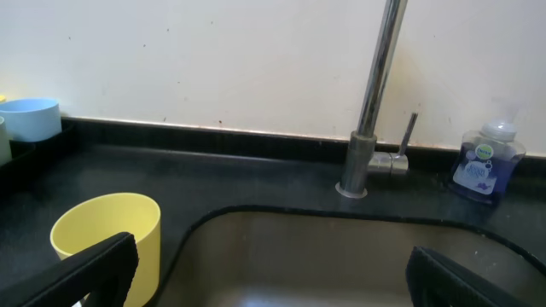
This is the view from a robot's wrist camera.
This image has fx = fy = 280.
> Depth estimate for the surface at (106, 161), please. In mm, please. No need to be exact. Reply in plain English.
Depth: 444 millimetres.
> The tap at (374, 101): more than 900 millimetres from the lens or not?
No
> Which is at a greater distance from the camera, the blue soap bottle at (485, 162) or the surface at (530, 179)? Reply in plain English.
The surface at (530, 179) is more distant.
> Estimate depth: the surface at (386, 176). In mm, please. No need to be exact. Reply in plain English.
It's about 415 millimetres away.
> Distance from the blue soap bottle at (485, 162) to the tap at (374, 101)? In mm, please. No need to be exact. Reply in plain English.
Around 196 millimetres.
